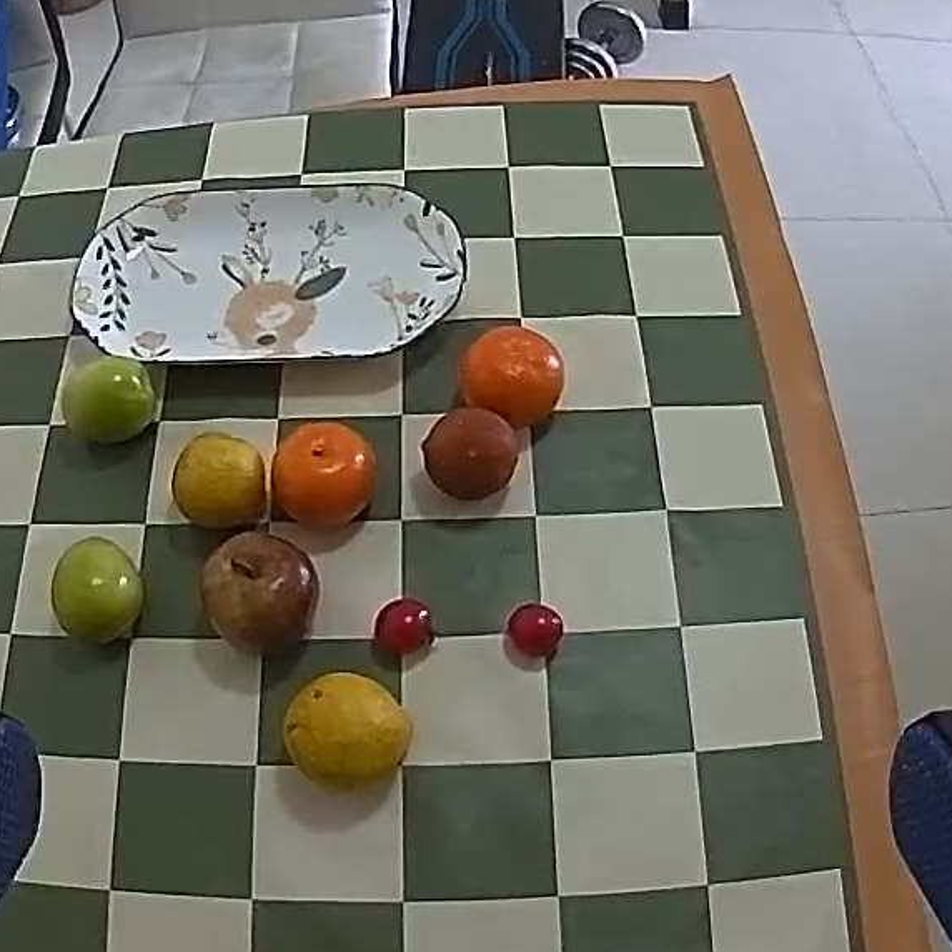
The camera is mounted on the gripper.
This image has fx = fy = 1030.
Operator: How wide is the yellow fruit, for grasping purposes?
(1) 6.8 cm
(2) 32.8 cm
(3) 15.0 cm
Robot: (1) 6.8 cm
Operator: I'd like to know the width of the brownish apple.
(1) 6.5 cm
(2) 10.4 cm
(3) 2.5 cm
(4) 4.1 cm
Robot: (1) 6.5 cm
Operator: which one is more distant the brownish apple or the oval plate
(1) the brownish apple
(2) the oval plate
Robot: (2) the oval plate
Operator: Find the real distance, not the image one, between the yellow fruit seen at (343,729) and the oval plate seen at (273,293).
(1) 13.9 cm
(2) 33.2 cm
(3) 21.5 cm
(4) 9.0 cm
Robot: (2) 33.2 cm
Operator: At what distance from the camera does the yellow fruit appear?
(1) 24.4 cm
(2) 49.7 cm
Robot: (2) 49.7 cm
